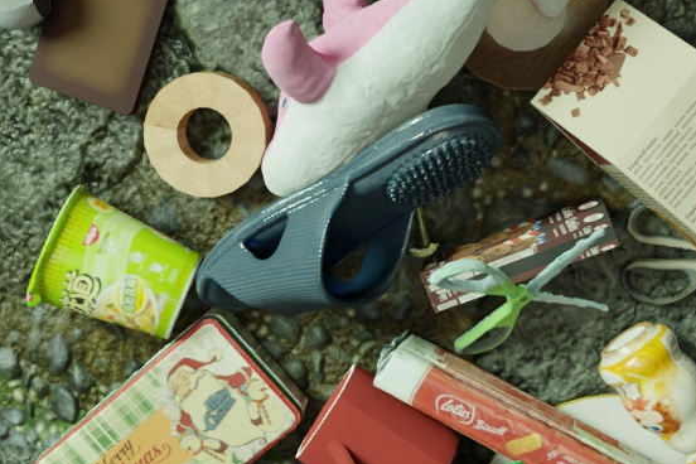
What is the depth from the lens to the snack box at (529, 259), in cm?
85.7
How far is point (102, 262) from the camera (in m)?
0.83
